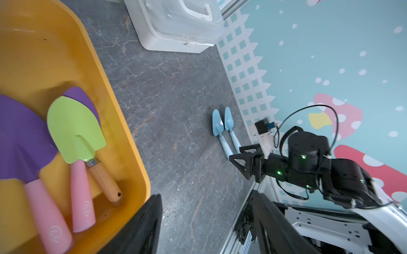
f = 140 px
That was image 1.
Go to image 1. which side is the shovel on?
left
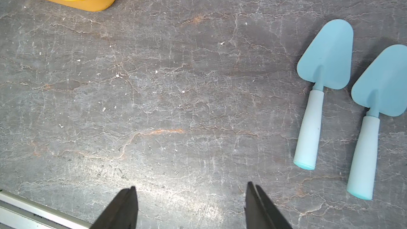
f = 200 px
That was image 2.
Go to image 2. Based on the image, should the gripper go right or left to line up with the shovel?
right
